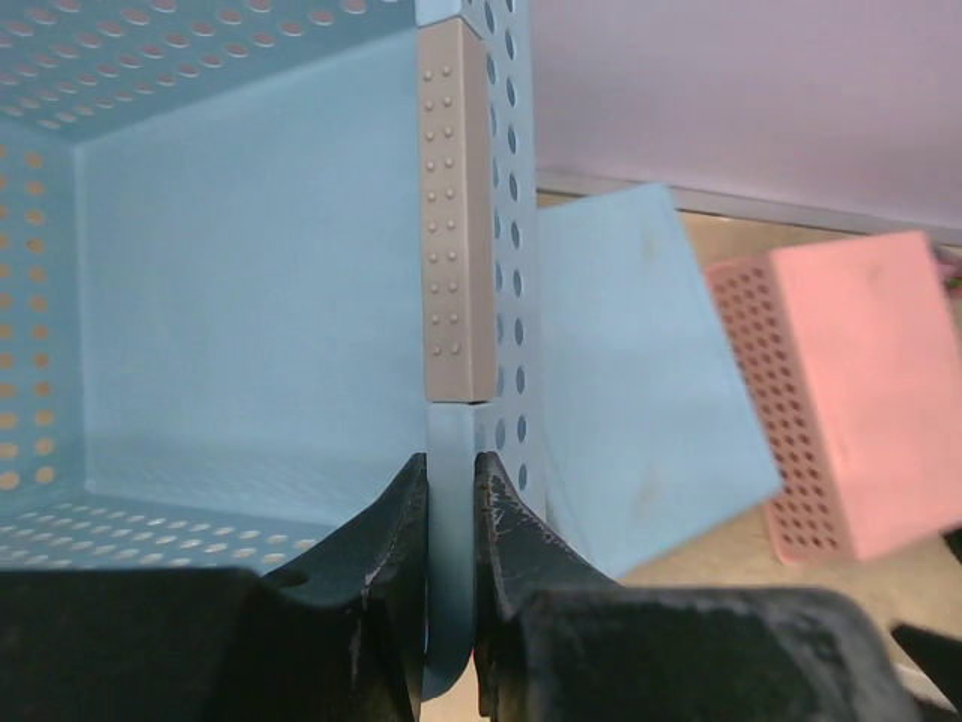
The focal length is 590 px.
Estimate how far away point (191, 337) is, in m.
0.264
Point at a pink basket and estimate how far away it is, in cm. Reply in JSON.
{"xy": [839, 327], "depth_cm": 49.8}
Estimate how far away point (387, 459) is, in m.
0.220
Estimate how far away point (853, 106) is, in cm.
47.0
